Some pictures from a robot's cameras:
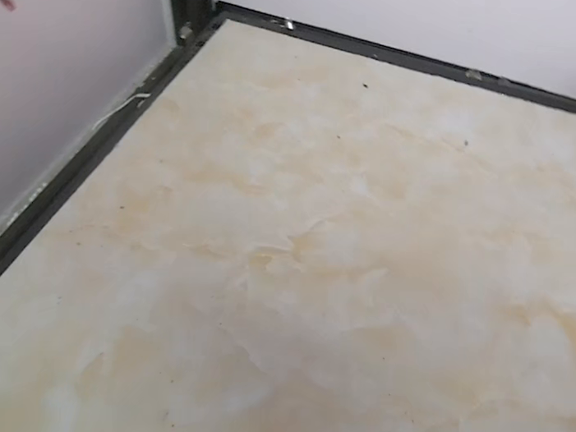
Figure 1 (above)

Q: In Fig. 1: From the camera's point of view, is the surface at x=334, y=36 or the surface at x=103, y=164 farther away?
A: The surface at x=334, y=36
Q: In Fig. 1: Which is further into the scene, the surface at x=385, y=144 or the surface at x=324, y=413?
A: The surface at x=385, y=144
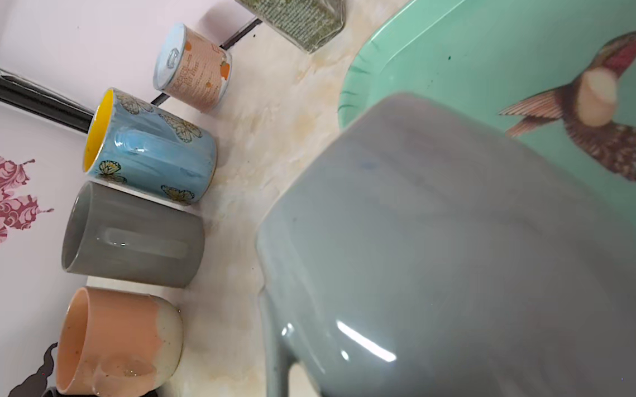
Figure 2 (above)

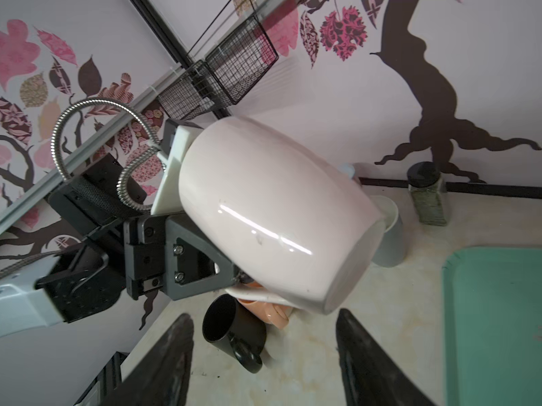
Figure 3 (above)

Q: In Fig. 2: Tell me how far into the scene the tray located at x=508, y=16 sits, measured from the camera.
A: 8.3 inches
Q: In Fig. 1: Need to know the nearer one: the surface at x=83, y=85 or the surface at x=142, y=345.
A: The surface at x=142, y=345
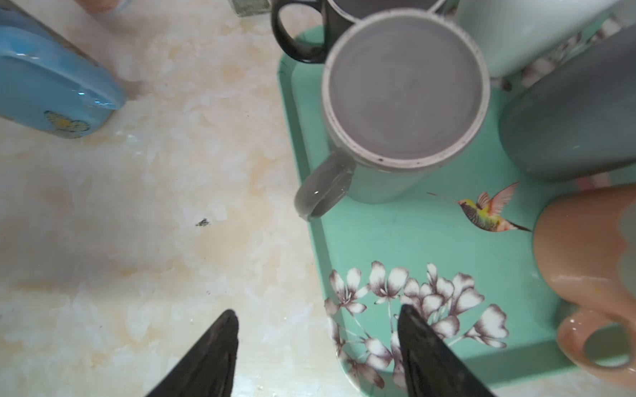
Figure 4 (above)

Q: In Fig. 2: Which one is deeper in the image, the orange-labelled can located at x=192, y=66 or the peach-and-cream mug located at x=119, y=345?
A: The orange-labelled can
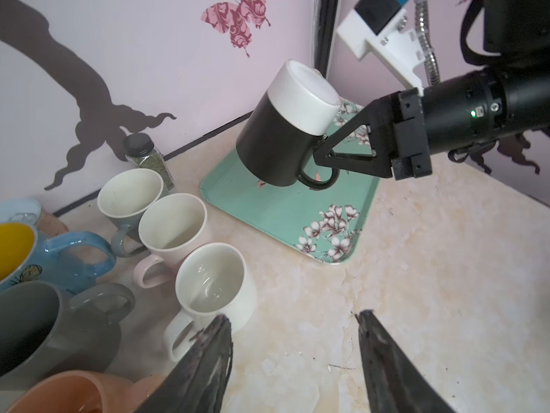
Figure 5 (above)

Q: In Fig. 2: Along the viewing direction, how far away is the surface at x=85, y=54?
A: 22.3 inches
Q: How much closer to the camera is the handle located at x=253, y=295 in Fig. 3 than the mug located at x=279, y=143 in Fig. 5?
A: 3.0 inches
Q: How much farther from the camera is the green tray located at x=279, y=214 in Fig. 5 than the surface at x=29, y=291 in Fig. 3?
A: 7.8 inches
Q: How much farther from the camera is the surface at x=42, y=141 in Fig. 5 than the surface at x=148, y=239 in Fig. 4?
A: 6.6 inches
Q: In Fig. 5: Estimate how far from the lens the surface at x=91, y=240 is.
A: 11.9 inches
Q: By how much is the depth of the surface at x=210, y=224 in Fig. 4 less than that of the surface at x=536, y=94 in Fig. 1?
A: 8.4 inches
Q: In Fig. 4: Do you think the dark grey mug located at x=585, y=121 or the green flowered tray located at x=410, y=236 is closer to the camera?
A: The dark grey mug
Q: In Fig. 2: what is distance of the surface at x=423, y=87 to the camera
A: 9.3 inches
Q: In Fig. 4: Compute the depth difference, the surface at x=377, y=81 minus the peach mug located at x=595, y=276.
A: -1.6 inches
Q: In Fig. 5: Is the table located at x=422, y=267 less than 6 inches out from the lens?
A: No
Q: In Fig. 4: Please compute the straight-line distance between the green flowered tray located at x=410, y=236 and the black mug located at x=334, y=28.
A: 6.4 inches
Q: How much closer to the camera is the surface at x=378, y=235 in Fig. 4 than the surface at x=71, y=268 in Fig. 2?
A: 3.4 inches
